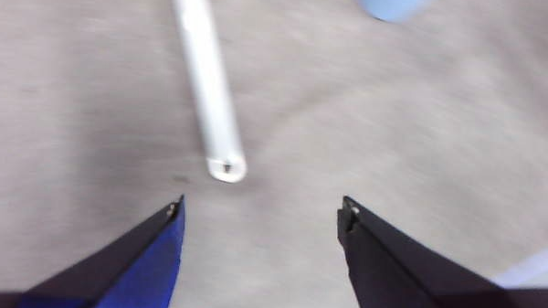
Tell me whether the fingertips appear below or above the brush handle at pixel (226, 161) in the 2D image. Below
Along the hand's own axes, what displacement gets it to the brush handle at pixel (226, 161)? 25 millimeters left, 50 millimeters down, 145 millimeters forward
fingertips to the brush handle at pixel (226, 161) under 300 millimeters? Yes
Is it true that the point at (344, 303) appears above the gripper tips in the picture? No
